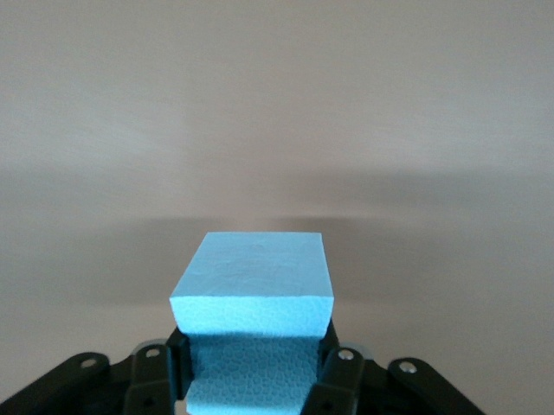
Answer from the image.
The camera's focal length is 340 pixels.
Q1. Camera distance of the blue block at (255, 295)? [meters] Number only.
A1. 0.128

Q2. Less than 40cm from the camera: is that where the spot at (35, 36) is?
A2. yep

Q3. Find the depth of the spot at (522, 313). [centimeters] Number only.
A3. 31.0

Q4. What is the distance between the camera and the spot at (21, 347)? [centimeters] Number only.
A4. 28.9

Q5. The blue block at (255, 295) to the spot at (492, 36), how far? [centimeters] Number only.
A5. 29.5

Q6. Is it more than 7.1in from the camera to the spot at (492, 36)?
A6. yep

